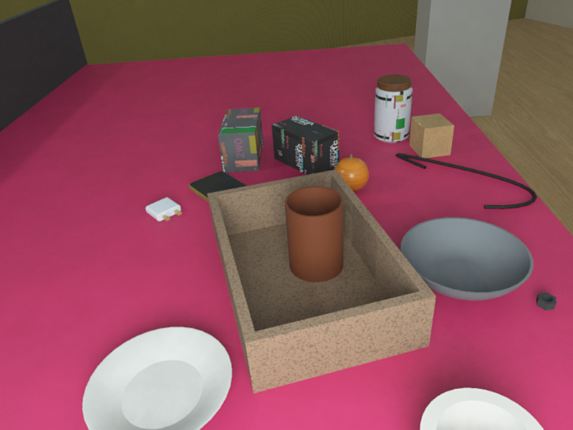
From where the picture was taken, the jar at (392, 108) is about 36.6 inches away.
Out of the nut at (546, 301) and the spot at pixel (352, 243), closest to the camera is the nut at (546, 301).
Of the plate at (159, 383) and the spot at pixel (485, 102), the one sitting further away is the spot at pixel (485, 102).
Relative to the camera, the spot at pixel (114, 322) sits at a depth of 23.3 inches.
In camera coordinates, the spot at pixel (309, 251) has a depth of 23.6 inches.
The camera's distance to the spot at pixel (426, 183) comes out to 32.5 inches.
